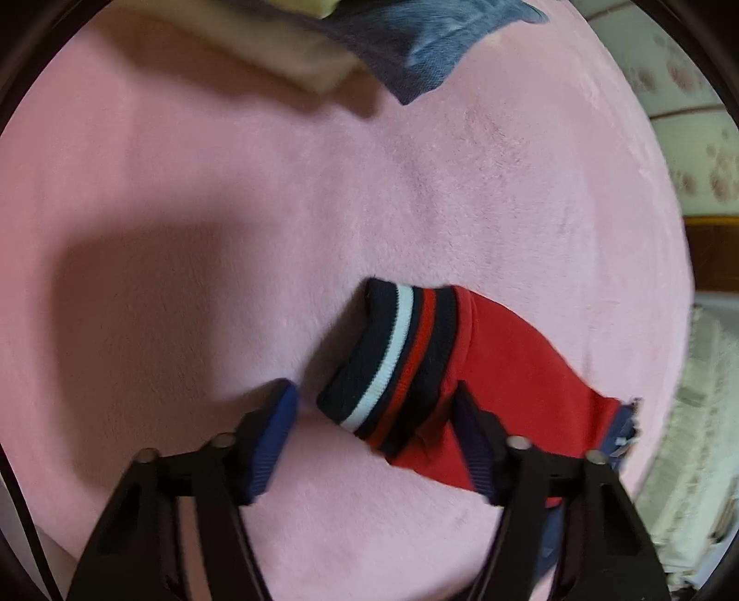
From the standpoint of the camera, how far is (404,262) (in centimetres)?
12.6

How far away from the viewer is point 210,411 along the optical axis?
0.335 ft

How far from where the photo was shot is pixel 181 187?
93 mm

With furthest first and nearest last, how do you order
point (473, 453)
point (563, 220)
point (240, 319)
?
1. point (563, 220)
2. point (240, 319)
3. point (473, 453)

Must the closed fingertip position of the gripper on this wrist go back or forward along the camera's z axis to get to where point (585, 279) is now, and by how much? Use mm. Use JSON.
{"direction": "forward", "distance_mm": 49}

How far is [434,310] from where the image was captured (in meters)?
0.121

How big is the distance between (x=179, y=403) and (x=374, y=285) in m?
0.098

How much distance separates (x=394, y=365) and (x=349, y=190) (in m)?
0.077

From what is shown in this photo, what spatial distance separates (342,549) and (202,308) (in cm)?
14.9

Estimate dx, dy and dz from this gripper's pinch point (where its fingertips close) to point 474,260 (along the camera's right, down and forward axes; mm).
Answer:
(55, -62, 7)

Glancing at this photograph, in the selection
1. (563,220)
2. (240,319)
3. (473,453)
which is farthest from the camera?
(563,220)

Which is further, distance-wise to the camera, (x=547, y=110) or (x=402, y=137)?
(x=547, y=110)

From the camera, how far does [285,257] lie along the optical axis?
0.109 m

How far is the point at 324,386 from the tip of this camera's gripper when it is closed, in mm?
22

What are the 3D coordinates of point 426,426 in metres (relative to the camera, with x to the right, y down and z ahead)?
(0.025, 0.048, 0.112)

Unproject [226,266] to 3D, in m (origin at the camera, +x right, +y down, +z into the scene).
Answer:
(-0.056, -0.018, 0.103)

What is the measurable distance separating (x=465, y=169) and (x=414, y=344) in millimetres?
99

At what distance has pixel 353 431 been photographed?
11.0 centimetres

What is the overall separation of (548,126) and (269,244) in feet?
0.795

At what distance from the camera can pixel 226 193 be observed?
3.96 inches

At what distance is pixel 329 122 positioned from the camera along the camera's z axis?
11.2 cm

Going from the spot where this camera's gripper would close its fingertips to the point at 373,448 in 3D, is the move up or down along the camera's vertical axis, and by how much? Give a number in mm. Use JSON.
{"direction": "down", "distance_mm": 24}

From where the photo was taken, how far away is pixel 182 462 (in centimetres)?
6.2

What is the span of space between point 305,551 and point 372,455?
7.5 cm

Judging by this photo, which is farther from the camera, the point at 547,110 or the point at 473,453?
the point at 547,110

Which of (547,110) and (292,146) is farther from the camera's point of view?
(547,110)

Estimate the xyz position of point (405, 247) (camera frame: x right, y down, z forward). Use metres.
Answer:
(0.017, -0.030, 0.126)
